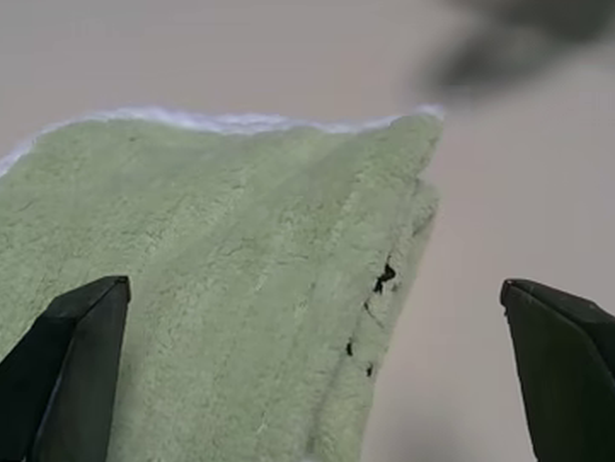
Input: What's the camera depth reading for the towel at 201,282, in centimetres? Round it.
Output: approximately 18 cm
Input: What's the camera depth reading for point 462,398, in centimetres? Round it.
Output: approximately 19 cm
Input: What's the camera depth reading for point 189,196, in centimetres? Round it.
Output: approximately 21 cm
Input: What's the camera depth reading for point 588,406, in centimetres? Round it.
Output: approximately 9 cm
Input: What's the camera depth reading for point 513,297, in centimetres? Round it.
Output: approximately 12 cm
